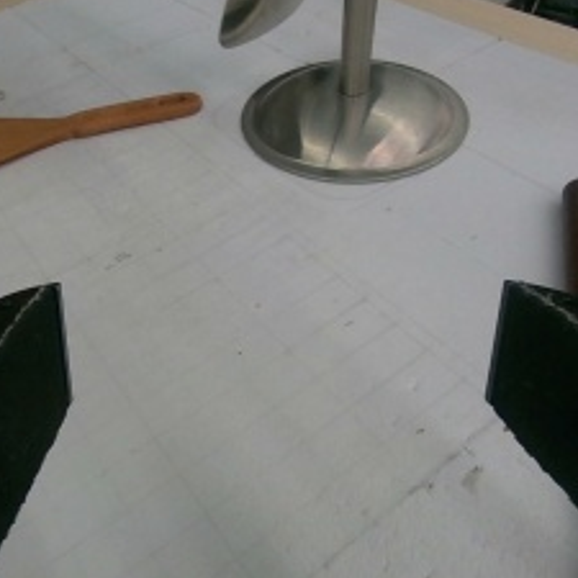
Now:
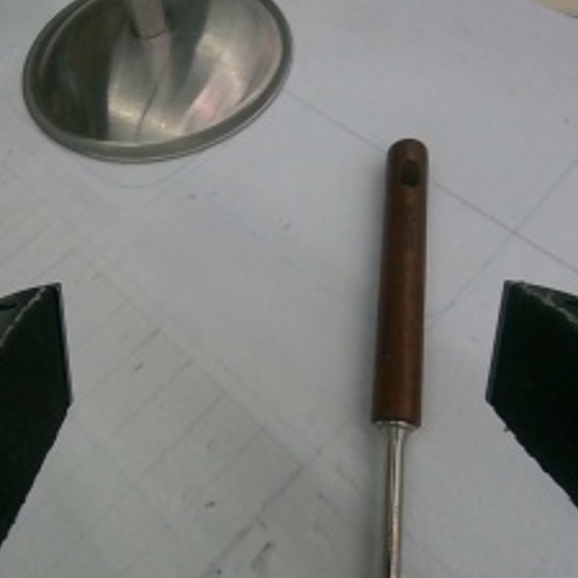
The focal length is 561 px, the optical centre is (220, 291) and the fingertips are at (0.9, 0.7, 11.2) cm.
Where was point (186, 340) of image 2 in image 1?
[390, 308]
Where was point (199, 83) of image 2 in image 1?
[376, 134]
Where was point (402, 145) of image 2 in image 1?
[577, 182]
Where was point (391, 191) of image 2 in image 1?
[570, 216]
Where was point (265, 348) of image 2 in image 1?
[462, 320]
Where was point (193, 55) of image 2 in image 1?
[369, 113]
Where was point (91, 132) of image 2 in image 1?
[302, 157]
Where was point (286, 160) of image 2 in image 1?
[469, 193]
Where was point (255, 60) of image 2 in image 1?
[434, 122]
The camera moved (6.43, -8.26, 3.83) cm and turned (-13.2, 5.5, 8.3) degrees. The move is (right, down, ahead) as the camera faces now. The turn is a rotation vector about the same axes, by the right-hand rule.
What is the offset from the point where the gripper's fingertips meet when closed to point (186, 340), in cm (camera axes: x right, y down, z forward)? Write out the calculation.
Same point in image 1: (390, 308)
Lens distortion: small
With the camera's turn undone = (390, 308) rotated by (13.2, -5.5, -8.3) degrees = (327, 158)
Disparity in y = 158 - 340 = -182 px
Pixels from centre = 158 - 291 = -133 px
Depth = (focal length * move down - pixels from centre * move ahead) / disparity = (561 * (-8.26) - (-133) * 3.83) / (-182) = (-4633.86 - (-509.39)) / (-182) = -4124.47 / (-182) = 22.7 cm
Right of the camera = (x - centre x) * depth / focal length = (186 - 220) * 22.7 / 561 = -1.4 cm
Down from the camera = (y - centre y) * depth / focal length = (340 - 291) * 22.7 / 561 = 2.0 cm
From the fingertips = (right, down, depth) - fingertips = (-1.4, 2.0, 22.7) - (0.9, 0.7, 11.2) = (-2.3, 1.3, 11.5) cm
Between the fingers? no
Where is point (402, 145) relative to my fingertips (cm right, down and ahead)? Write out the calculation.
Same point in image 1: (577, 182)
Lens distortion: small
With the camera's turn undone = (577, 182) rotated by (13.2, -5.5, -8.3) degrees = (502, 0)
Disparity in y = 0 - 145 = -145 px
Pixels from centre = 0 - 291 = -291 px
Depth = (focal length * move down - pixels from centre * move ahead) / disparity = (561 * (-8.26) - (-291) * 3.83) / (-145) = (-4633.86 - (-1114.53)) / (-145) = -3519.33 / (-145) = 24.3 cm
Right of the camera = (x - centre x) * depth / focal length = (402 - 220) * 24.3 / 561 = 7.9 cm
Down from the camera = (y - centre y) * depth / focal length = (145 - 291) * 24.3 / 561 = -6.3 cm
From the fingertips = (right, down, depth) - fingertips = (7.9, -6.3, 24.3) - (0.9, 0.7, 11.2) = (7.0, -7.0, 13.1) cm
Between the fingers? no
